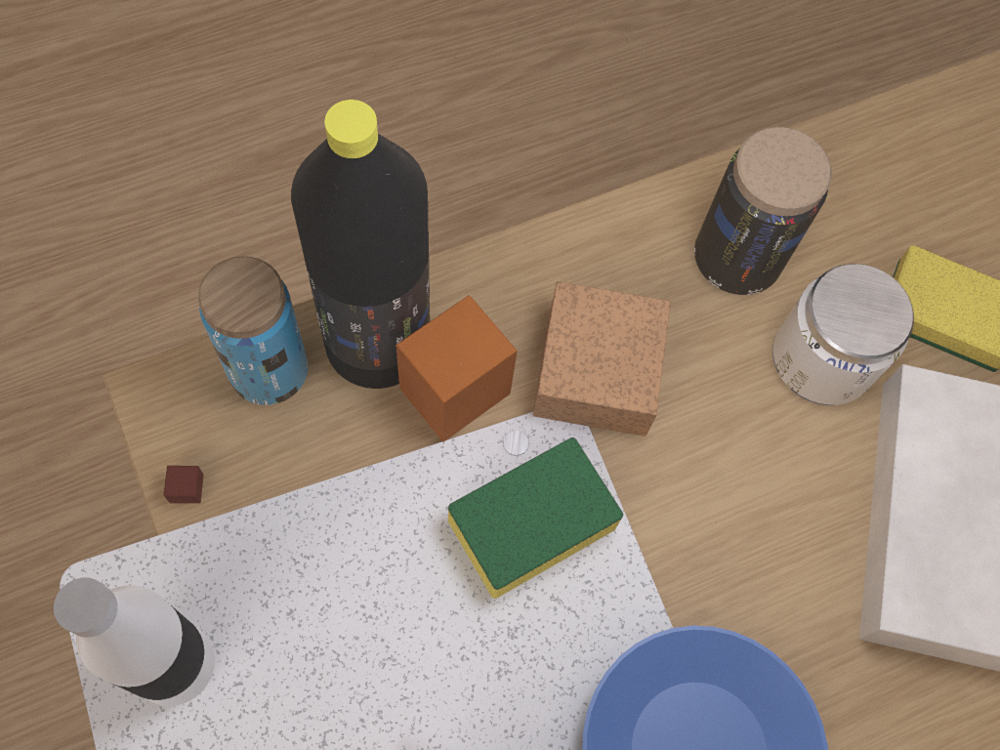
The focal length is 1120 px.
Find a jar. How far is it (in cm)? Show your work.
Position in the image: (762, 209)
Edge pixels: (718, 189), (804, 232)
Size in pixels = √((804 - 718)² + (232 - 189)²) = 96 px
True size ≈ 7.5 cm
Distance from the camera = focal length × true size / size in pixels = 1120 × 7.5 / 96 = 87.5 cm
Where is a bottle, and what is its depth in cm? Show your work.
Position in the image: (136, 641)
Edge pixels: (110, 683), (155, 593)
Size in pixels = √((155 - 110)² + (683 - 593)²) = 101 px
True size ≈ 5.9 cm
Distance from the camera = focal length × true size / size in pixels = 1120 × 5.9 / 101 = 65.4 cm
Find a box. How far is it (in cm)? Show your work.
Position in the image: (603, 358)
Edge pixels: (592, 426), (616, 291)
Size in pixels = √((616 - 592)² + (426 - 291)²) = 137 px
True size ≈ 11.0 cm
Distance from the camera = focal length × true size / size in pixels = 1120 × 11.0 / 137 = 89.9 cm
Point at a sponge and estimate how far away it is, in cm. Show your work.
Position in the image: (533, 517)
Edge pixels: (467, 554), (599, 478)
Size in pixels = √((599 - 467)² + (554 - 478)²) = 152 px
True size ≈ 11.6 cm
Distance from the camera = focal length × true size / size in pixels = 1120 × 11.6 / 152 = 85.5 cm
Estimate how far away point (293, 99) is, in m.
1.805
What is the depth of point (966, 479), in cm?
86.8
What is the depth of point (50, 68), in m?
1.803
